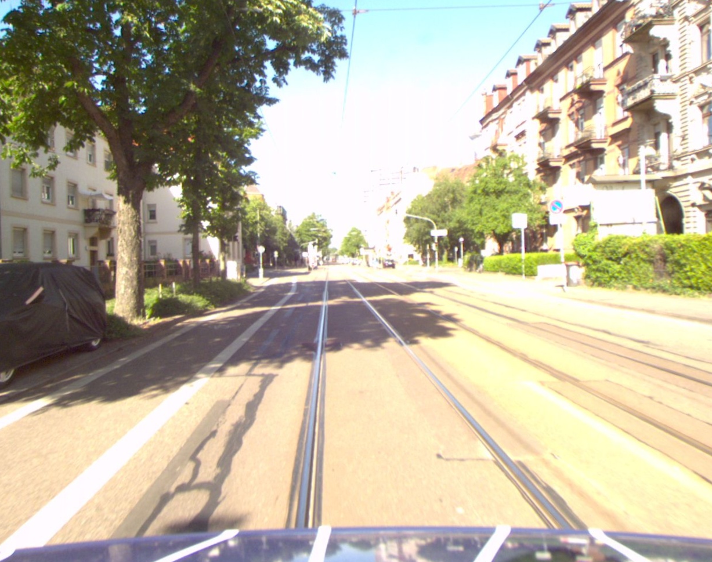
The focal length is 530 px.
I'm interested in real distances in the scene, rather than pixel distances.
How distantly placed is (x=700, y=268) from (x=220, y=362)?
14.4 m

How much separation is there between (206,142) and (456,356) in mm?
12756

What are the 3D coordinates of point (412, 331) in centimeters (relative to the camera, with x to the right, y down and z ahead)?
(116, 108, 1159)

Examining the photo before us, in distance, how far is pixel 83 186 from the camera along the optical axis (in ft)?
103

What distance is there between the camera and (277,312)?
54.0ft

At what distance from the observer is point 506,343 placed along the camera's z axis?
1008cm

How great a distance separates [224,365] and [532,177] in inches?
1601

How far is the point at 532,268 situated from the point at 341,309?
16447 mm

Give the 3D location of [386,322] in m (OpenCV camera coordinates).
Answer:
(0.70, 1.05, 13.65)

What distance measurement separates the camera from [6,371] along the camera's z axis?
6776 millimetres

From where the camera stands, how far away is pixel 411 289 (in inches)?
1033

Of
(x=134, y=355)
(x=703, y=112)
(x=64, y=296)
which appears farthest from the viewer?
(x=703, y=112)

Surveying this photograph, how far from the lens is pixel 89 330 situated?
9346 millimetres

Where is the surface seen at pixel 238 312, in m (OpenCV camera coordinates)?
(-3.92, 1.02, 17.06)

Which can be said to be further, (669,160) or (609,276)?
(669,160)

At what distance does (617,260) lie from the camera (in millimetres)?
20568

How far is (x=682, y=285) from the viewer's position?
1711 cm

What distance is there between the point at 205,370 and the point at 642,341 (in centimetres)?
784

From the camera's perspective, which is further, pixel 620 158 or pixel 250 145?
pixel 620 158

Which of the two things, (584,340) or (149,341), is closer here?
(584,340)

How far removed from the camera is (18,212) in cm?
2463

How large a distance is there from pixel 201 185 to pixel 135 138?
5.25 m

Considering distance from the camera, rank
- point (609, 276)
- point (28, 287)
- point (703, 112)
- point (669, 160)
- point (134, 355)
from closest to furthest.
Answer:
point (28, 287), point (134, 355), point (609, 276), point (703, 112), point (669, 160)
